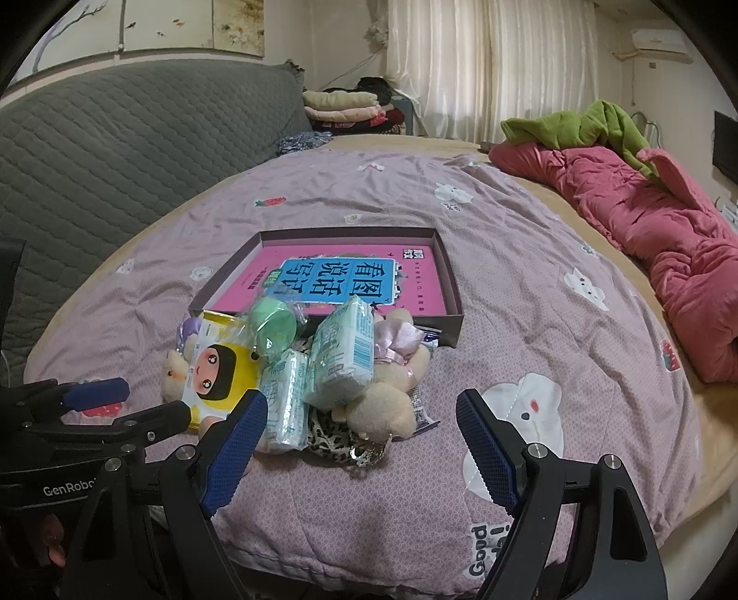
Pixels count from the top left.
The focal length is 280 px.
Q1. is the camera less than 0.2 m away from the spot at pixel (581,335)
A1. No

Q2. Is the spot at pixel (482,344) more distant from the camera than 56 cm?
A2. No

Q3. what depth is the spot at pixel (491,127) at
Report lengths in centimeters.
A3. Roughly 206 cm

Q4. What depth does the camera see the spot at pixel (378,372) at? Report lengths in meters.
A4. Roughly 0.19 m

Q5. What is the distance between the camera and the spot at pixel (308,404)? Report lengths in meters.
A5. Roughly 0.19 m

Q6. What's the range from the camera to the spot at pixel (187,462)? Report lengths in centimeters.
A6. Roughly 6 cm

